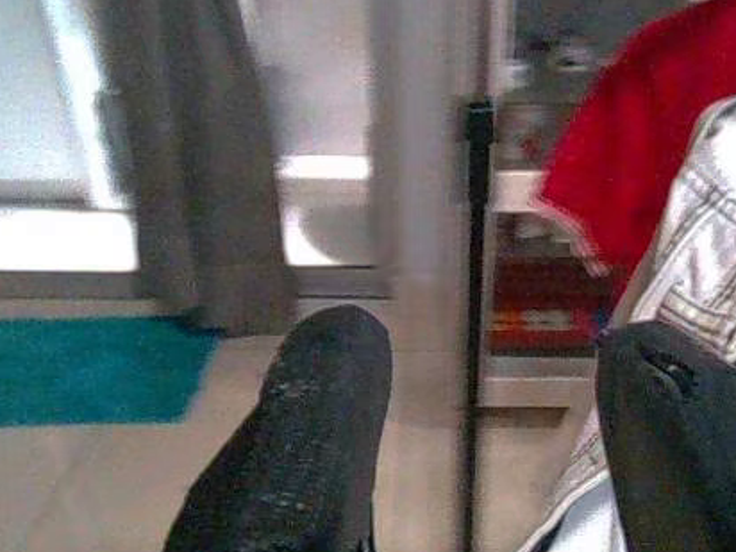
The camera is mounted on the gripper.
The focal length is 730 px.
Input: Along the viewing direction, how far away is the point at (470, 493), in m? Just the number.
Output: 0.662
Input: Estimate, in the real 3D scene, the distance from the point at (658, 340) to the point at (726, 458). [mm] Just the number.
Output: 23
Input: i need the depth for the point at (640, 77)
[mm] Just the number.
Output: 547
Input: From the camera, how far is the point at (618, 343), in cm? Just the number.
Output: 8.7
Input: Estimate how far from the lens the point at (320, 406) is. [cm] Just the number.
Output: 7.4
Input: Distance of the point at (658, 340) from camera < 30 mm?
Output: Nope.
